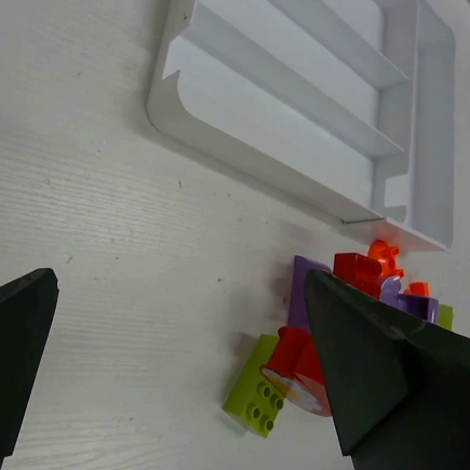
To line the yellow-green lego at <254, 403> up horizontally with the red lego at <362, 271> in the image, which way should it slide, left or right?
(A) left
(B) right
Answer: B
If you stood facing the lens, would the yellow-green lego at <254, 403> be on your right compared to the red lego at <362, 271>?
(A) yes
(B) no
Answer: A
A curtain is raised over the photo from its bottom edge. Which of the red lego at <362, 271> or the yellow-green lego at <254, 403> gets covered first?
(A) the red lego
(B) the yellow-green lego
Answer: B
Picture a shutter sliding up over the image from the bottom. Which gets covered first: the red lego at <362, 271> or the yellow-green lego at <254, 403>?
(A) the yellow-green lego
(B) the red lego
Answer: A
